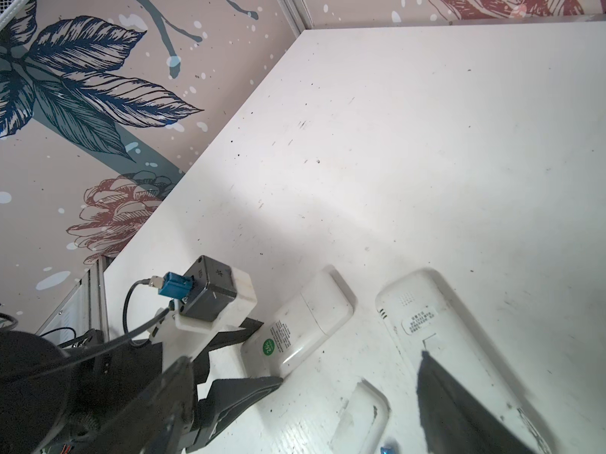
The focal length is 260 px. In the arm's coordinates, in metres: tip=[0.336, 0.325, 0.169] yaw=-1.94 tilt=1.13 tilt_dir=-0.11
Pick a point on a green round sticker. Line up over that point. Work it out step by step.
Green round sticker: pixel (267, 347)
Where the gripper would land: (392, 389)
Error right in the picture ≈ -0.119 m
Error up in the picture ≈ 0.038 m
Picture right, in the arm's axes = (cos(yaw), sin(yaw)) = (cos(-1.94), sin(-1.94)) = (-0.361, -0.933)
Picture up, in the arm's axes = (-sin(yaw), cos(yaw)) = (0.933, -0.361)
Move = error right · picture right + error up · picture up = -0.119 · (-0.361, -0.933) + 0.038 · (0.933, -0.361) = (0.078, 0.097) m
New position = tip + move = (0.336, 0.325) + (0.078, 0.097) = (0.414, 0.422) m
Length of the move = √(0.078² + 0.097²) = 0.124 m
Lined up before moving (within 0.02 m)? 0.124 ≥ 0.02, so no
